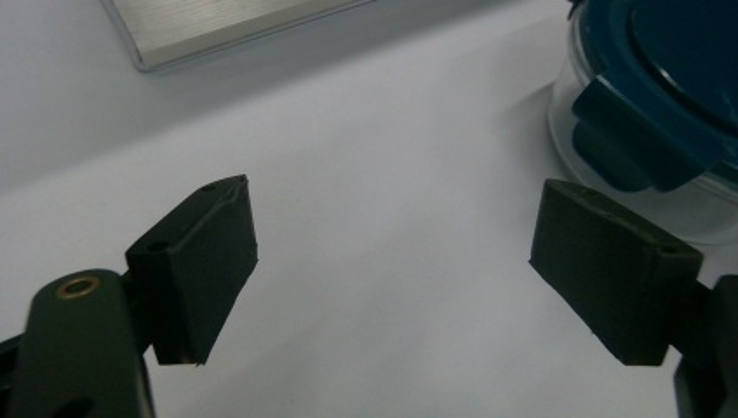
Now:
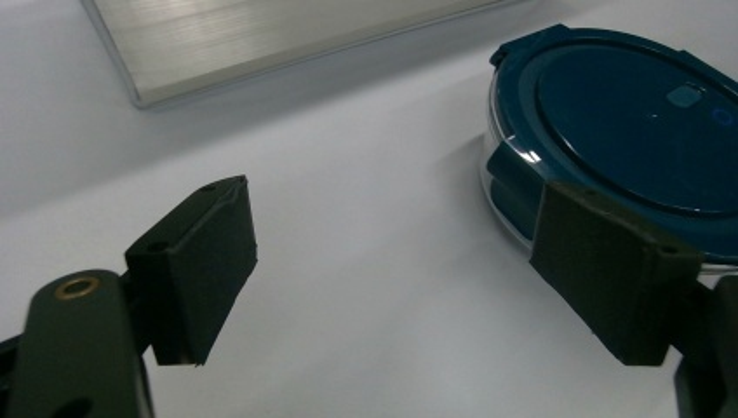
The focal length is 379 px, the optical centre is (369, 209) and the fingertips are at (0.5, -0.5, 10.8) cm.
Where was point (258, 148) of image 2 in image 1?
[274, 113]
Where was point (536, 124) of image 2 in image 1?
[628, 56]
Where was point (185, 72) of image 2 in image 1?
[190, 30]
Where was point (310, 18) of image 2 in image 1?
out of view
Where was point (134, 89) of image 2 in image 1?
[136, 50]
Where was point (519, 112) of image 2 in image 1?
[608, 44]
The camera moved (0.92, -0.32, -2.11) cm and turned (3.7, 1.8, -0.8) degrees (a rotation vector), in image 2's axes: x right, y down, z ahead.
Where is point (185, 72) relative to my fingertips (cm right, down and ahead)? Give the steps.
Same point in image 1: (190, 30)
Lens distortion: small
Without the rotation = (190, 30) rotated by (-3.7, -1.8, 0.8) degrees = (183, 54)
Disparity in y = 54 - 72 = -18 px
Pixels from centre = 54 - 209 = -155 px
Depth = (focal length · move down - pixels from centre · move ahead) / disparity = (379 · (-0.32) - (-155) · (-2.11)) / (-18) = (-121.28 - 327.05) / (-18) = -448.33 / (-18) = 24.9 cm
Right of the camera = (x - centre x) · depth / focal length = (185 - 369) · 24.9 / 379 = -12.1 cm
Down from the camera = (y - centre y) · depth / focal length = (72 - 209) · 24.9 / 379 = -9.0 cm
Offset = (right, down, depth) - fingertips = (-12.1, -9.0, 24.9) - (0.5, -0.5, 10.8) = (-12.6, -8.5, 14.1) cm
Between the fingers? no
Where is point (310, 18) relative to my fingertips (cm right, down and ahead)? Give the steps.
Same point in image 1: out of view, so can't triangulate
Estimated depth ≈ 29.0 cm
Right of the camera = (x - centre x) · depth / focal length = (310 - 369) · 29.0 / 379 = -4.5 cm
Down from the camera = (y - centre y) · depth / focal length = (18 - 209) · 29.0 / 379 = -14.6 cm
Offset = (right, down, depth) - fingertips = (-4.5, -14.6, 29.0) - (0.5, -0.5, 10.8) = (-5.0, -14.1, 18.2) cm
Between the fingers? no
